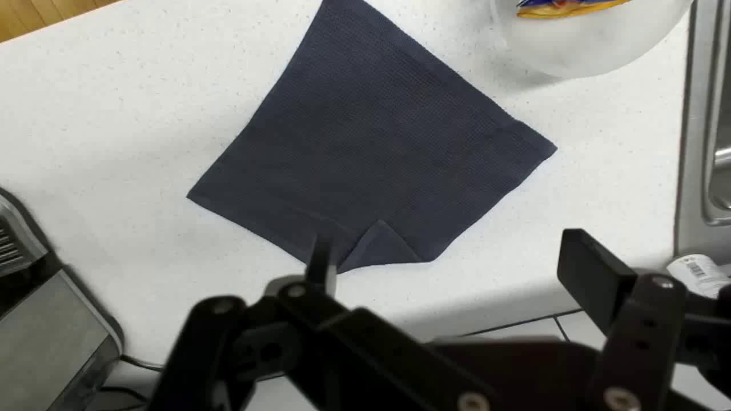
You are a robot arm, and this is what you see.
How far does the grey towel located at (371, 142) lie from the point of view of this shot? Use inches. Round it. 22 inches
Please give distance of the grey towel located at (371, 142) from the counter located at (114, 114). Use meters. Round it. 0.33 meters
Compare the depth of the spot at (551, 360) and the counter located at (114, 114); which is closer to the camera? The spot at (551, 360)
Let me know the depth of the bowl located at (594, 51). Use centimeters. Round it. 46 centimeters
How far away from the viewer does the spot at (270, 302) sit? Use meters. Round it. 0.12 meters
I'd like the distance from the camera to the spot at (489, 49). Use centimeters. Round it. 50 centimeters
